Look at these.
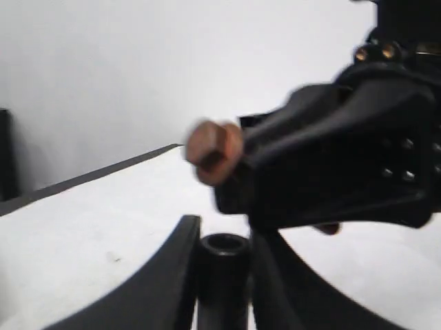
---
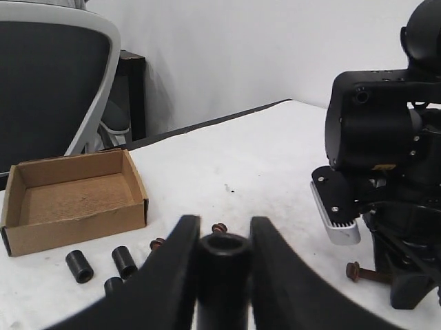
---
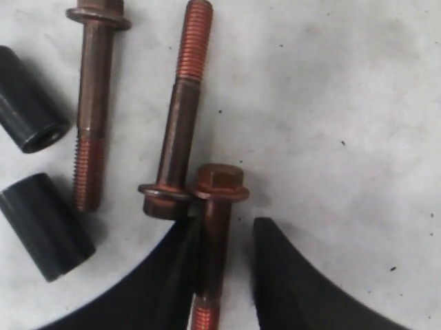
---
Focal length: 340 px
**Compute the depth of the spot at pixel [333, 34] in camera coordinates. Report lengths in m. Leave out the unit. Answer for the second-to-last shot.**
0.83

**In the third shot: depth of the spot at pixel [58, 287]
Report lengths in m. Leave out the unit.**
0.12

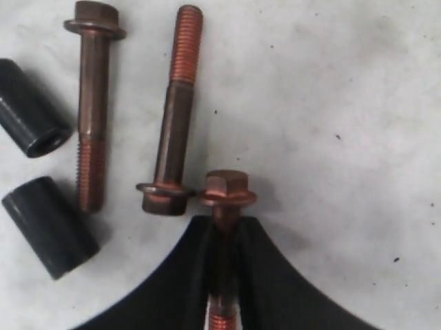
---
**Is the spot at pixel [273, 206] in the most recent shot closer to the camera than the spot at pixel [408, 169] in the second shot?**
yes

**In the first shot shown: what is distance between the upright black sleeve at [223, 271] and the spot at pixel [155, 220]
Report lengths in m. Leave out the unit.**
0.40

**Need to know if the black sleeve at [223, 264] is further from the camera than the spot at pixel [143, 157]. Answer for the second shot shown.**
no

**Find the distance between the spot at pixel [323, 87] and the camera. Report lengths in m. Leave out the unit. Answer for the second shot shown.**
0.89

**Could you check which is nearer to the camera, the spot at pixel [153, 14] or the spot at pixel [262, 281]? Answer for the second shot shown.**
spot at pixel [262, 281]

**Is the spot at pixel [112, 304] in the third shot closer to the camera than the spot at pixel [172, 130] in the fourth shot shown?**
yes

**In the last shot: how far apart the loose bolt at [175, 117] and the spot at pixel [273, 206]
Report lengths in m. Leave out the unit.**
0.05

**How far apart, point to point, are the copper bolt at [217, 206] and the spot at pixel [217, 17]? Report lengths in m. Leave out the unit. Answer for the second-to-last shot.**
0.06

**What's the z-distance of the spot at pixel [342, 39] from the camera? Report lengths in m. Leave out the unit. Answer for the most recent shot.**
0.12

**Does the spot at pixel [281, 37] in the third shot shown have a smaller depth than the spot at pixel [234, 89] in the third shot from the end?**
yes

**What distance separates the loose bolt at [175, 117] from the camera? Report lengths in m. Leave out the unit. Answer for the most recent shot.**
0.12

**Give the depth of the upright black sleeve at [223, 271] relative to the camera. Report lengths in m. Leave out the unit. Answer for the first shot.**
0.10

